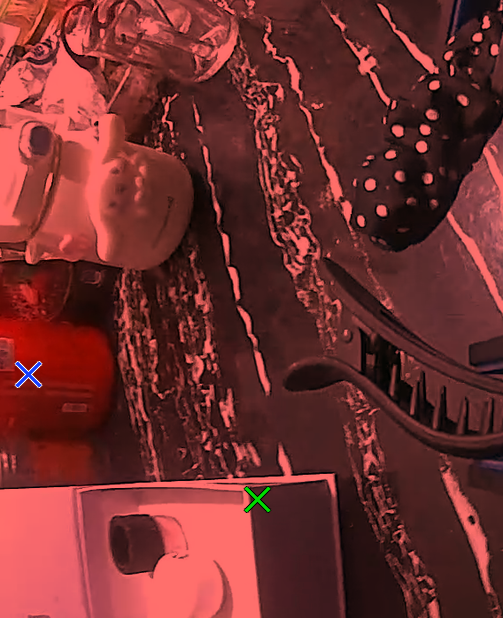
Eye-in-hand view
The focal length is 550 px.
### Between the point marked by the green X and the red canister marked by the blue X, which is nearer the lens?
The point marked by the green X

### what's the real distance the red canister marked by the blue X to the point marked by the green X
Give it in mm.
Roughly 277 millimeters

